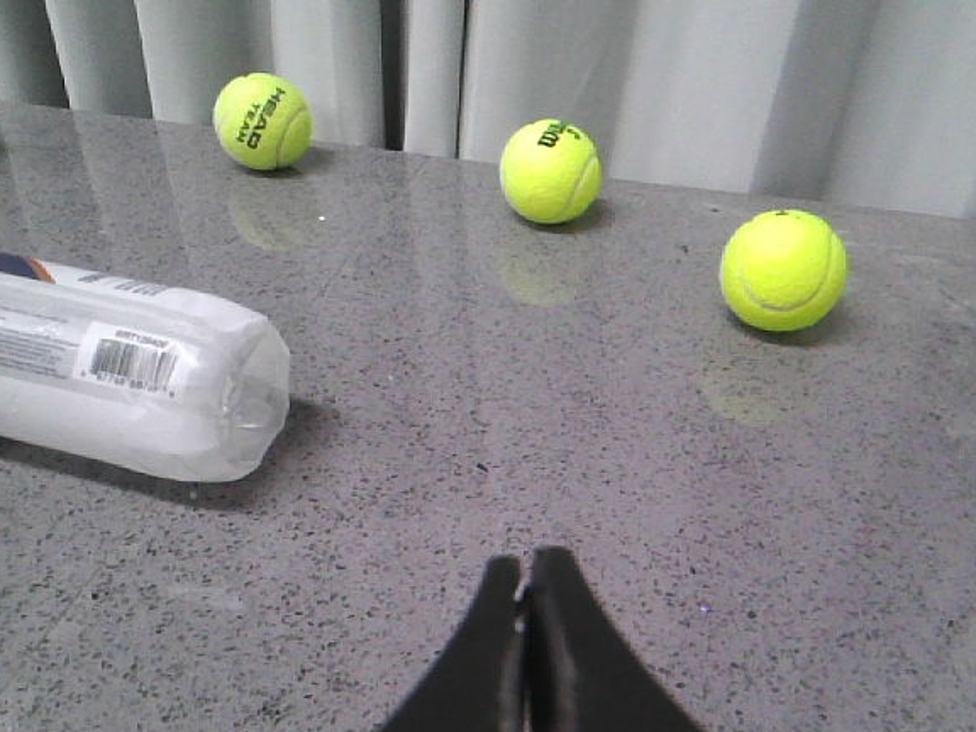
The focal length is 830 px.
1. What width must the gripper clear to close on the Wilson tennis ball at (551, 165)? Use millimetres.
66 millimetres, roughly.
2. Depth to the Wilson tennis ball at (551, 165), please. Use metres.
That's 0.537 metres.
